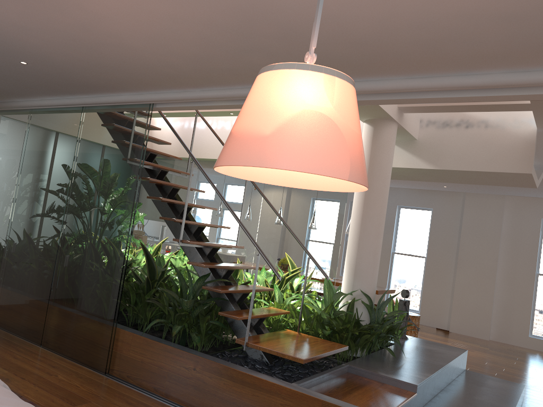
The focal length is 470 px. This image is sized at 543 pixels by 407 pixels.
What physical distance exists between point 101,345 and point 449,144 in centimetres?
386

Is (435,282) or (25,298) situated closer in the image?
(25,298)

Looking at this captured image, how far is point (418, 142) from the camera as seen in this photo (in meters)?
5.08

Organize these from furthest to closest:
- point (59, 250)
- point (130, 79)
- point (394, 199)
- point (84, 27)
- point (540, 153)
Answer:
point (394, 199), point (540, 153), point (59, 250), point (130, 79), point (84, 27)

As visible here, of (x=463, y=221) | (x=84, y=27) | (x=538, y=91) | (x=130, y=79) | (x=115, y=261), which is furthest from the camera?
(x=463, y=221)

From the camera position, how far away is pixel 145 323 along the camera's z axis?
157 inches

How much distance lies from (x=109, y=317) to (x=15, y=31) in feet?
7.40

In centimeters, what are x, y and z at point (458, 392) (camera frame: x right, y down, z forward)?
(172, 174, 431)

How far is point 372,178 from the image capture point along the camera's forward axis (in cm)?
443

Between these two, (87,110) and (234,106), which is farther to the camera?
(87,110)

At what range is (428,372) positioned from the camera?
4.02m

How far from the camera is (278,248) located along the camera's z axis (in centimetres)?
600

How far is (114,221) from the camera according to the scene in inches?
159

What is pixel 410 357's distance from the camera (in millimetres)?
4495

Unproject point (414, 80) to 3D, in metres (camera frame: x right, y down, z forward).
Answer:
(0.81, -0.70, 2.67)

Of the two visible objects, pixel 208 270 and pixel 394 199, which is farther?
pixel 394 199

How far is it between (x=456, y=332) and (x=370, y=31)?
26.3ft

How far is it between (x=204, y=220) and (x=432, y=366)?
367 cm

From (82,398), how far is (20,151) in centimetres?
293

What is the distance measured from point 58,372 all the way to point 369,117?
11.5 ft

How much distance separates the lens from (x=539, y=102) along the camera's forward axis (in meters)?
3.79

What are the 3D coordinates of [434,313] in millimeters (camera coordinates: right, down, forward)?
(3204, 2179, 9270)

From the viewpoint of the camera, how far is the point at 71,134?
4.53m
